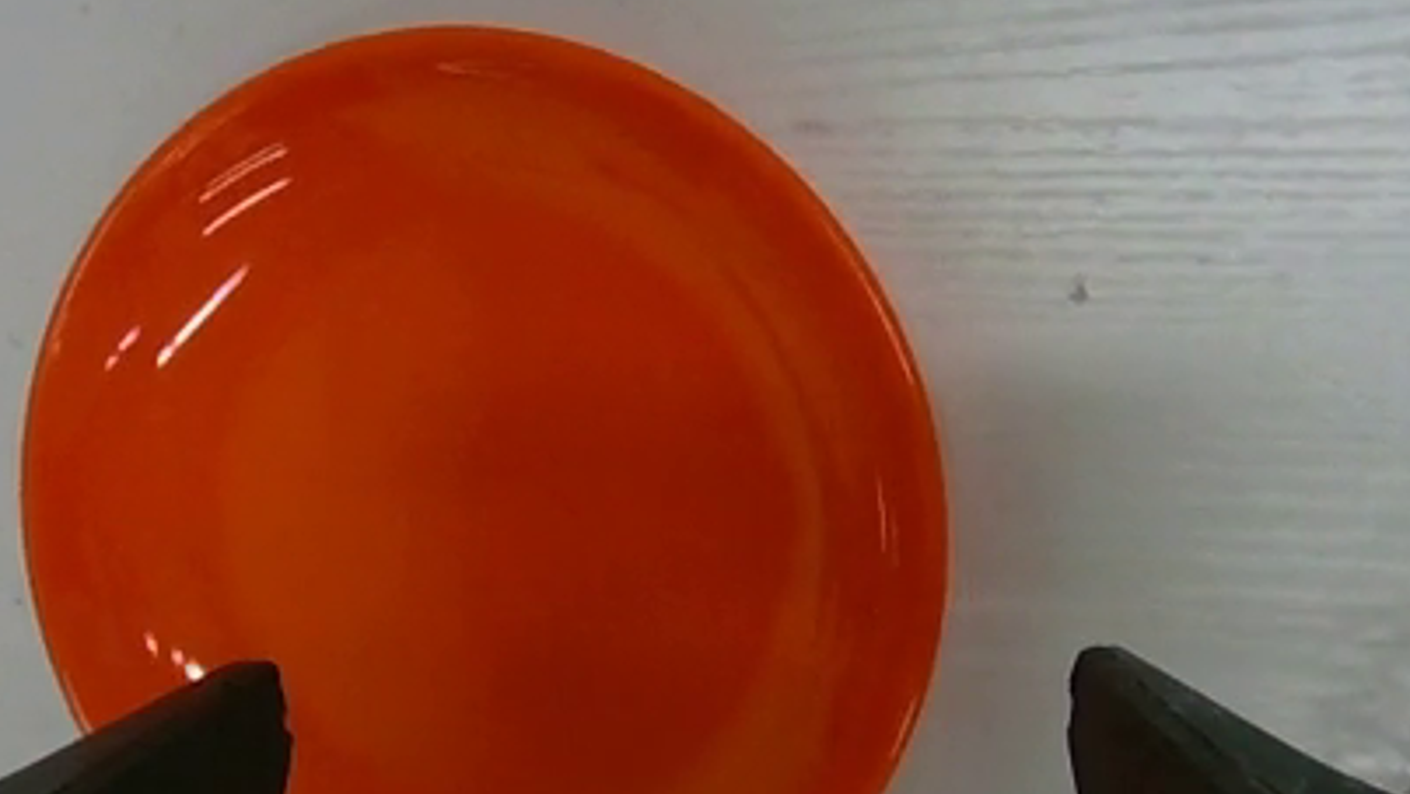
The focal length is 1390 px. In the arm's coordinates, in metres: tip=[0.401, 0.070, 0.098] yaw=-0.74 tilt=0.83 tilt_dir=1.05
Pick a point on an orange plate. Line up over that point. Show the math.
Orange plate: pixel (474, 390)
Where the gripper would land: (790, 603)
Offset right in the picture: about -0.051 m
Offset up in the picture: about 0.033 m
Picture right, in the arm's axes = (cos(yaw), sin(yaw)) = (cos(-0.74), sin(-0.74)) = (0.738, -0.674)
Picture up, in the arm's axes = (-sin(yaw), cos(yaw)) = (0.674, 0.738)
Move = offset right * picture right + offset up * picture up = -0.051 * (0.738, -0.674) + 0.033 * (0.674, 0.738) = (-0.015, 0.059) m
New position = tip + move = (0.401, 0.070) + (-0.015, 0.059) = (0.386, 0.129) m
Distance to move = sqrt((-0.015)^2 + 0.059^2) = 0.061 m
Lined up already (within 0.02 m)? 0.061 >= 0.02, so no
